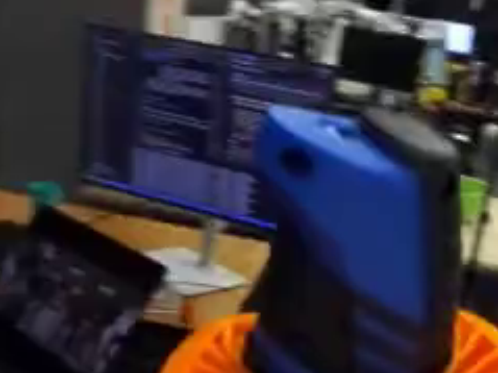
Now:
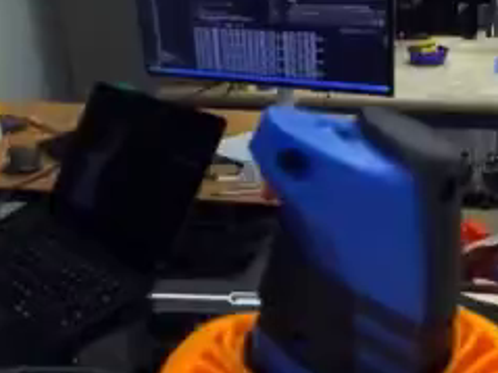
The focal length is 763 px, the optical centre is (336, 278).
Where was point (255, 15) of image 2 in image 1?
[194, 148]
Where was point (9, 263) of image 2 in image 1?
out of view
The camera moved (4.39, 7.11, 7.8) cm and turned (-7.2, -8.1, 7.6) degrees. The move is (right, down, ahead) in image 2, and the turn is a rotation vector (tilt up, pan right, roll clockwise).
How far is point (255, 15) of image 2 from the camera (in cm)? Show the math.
Same point in image 1: (194, 148)
Lens distortion: small
With the camera's turn undone = (194, 148) rotated by (7.2, 8.1, -7.6) degrees = (278, 63)
Disparity in y = 63 - 15 = 48 px
Pixels from centre = 63 - 278 = -215 px
Depth = (focal length * move down - pixels from centre * move ahead) / disparity = (763 * 7.11 - (-215) * 7.8) / 48 = (5424.93 - (-1677)) / 48 = 7101.93 / 48 = 148.0 cm
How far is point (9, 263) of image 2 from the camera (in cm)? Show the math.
Same point in image 1: out of view, so can't triangulate
Estimated depth: about 95.6 cm
